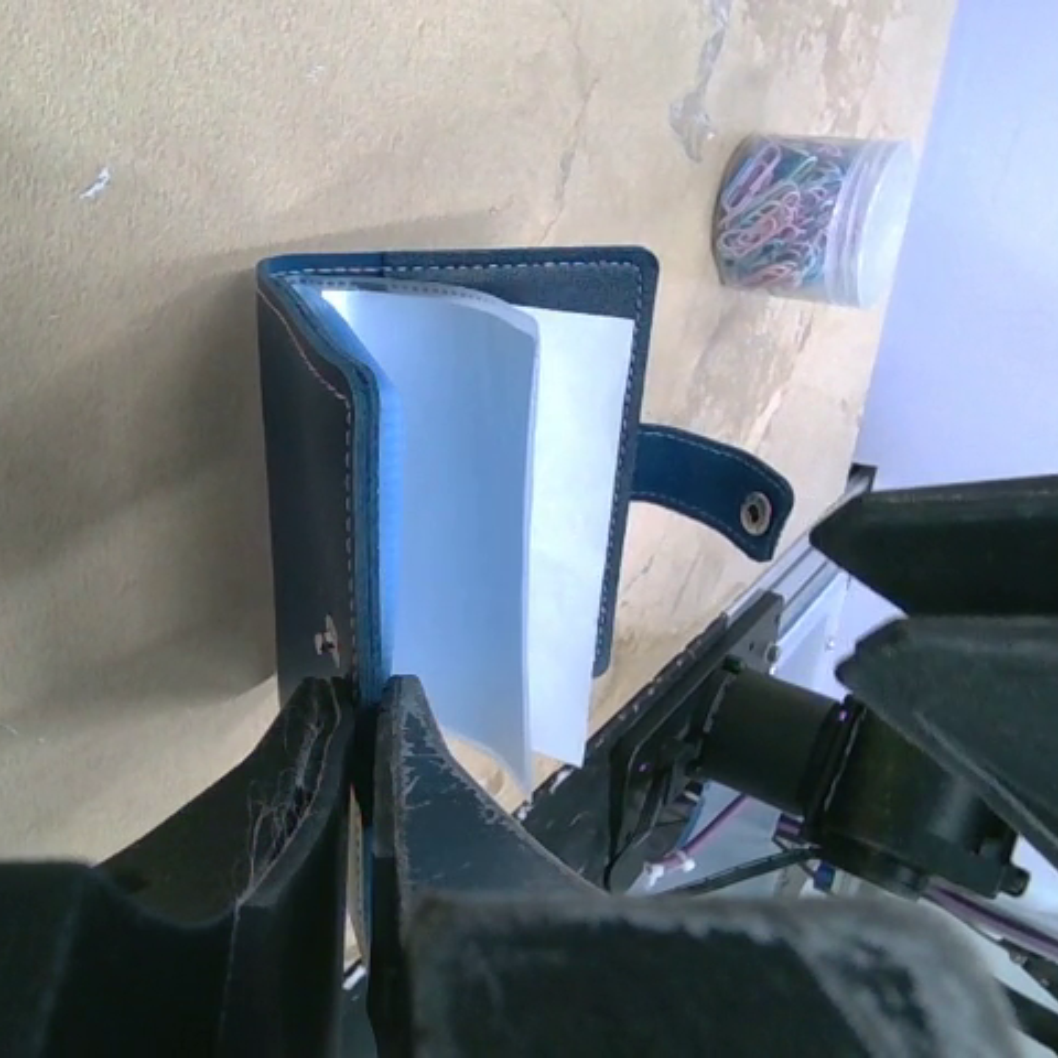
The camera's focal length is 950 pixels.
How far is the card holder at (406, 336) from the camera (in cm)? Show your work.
Actual size: about 9.0 cm
Edges: (520, 250), (535, 739)
Size in the image = sqrt((535 - 520)^2 + (739 - 250)^2) = 489 px
Distance = focal length * actual size / size in the image = 950 * 9.0 / 489 = 17.5 cm
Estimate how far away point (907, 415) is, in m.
0.662
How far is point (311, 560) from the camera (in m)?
0.151
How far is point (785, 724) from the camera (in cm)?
46.0
